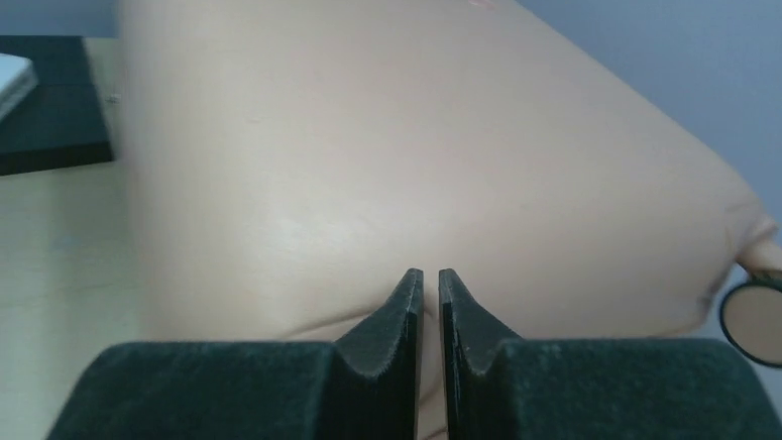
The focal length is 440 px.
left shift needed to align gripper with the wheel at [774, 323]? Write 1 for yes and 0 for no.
0
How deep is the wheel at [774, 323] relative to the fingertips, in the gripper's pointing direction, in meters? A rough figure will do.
Looking down the gripper's axis, the fingertips are behind the wheel at [774, 323] by 0.04 meters.
